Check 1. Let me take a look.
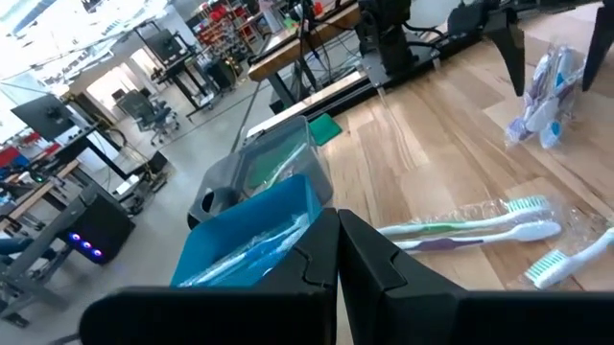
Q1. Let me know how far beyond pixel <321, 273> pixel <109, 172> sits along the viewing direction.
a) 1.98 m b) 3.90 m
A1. b

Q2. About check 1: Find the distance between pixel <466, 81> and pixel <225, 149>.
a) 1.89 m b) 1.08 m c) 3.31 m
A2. c

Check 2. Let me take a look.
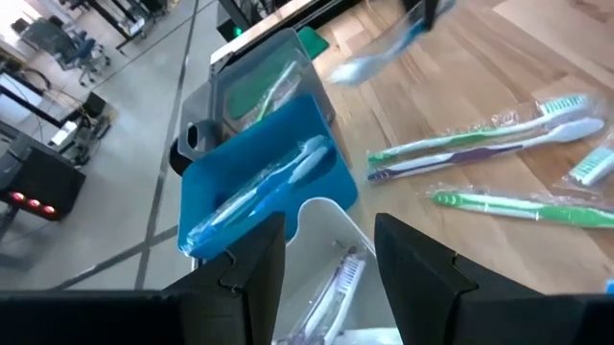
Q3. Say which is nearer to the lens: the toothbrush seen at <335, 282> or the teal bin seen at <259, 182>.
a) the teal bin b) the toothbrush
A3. b

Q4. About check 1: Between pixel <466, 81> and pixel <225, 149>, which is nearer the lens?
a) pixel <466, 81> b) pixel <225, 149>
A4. a

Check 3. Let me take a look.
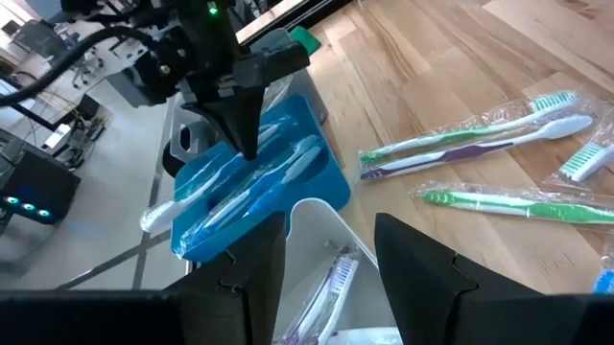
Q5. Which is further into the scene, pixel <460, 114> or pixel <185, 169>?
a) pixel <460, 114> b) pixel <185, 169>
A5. b

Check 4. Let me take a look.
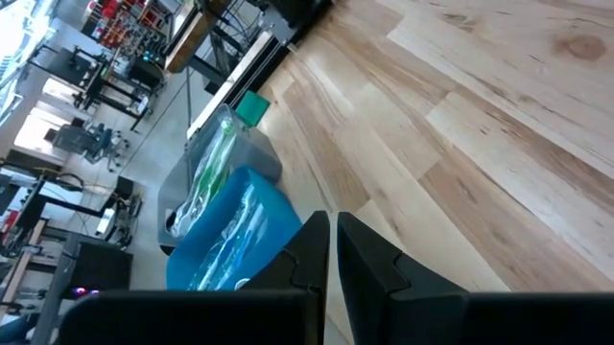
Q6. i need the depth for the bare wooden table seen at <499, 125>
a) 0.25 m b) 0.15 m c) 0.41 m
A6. a

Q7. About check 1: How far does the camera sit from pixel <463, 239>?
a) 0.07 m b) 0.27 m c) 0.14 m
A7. b

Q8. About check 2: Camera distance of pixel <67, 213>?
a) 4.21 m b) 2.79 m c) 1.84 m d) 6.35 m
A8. b

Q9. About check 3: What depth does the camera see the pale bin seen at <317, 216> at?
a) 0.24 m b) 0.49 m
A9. a

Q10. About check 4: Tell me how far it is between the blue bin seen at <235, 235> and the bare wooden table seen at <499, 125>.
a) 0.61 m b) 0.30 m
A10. b

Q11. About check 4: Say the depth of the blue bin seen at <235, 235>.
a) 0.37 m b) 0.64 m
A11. a

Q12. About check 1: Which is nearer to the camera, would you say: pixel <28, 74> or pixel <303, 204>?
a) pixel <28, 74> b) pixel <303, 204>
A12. b

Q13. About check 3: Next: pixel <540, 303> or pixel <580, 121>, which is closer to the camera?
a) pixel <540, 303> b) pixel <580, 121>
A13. a

